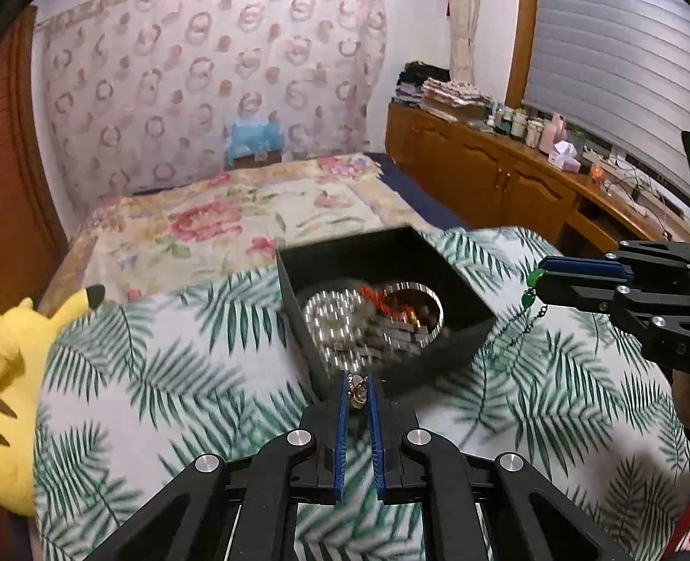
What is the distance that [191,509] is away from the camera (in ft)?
0.154

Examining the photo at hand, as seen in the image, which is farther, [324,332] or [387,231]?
[387,231]

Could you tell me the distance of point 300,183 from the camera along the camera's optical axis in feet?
3.848

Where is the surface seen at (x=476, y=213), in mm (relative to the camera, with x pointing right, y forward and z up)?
(715, 1504, 378)

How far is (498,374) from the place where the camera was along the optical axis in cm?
21.9

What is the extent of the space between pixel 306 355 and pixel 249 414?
60 millimetres

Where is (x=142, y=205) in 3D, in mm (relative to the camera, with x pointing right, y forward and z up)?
(-858, 1023, 336)

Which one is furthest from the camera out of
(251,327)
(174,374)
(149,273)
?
(149,273)

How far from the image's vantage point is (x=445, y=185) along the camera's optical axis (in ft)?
5.523

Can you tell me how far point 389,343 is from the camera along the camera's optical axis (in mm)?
217

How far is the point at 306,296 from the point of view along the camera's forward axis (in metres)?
0.262

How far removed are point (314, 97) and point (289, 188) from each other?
105.1cm

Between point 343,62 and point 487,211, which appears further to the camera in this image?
point 343,62

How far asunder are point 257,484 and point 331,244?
8.27 inches

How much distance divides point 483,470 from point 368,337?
6.07 inches

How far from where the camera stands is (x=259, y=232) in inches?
34.83

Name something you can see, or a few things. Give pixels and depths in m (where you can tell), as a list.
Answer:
- yellow plush toy (6, 378)
- black open box (461, 337): 0.178 m
- chain (514, 330)
- wooden cabinet (495, 170): 1.296 m
- green stone (534, 279): 0.138 m
- floral bedspread (243, 218): 0.950 m

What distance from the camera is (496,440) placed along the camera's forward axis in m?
0.176
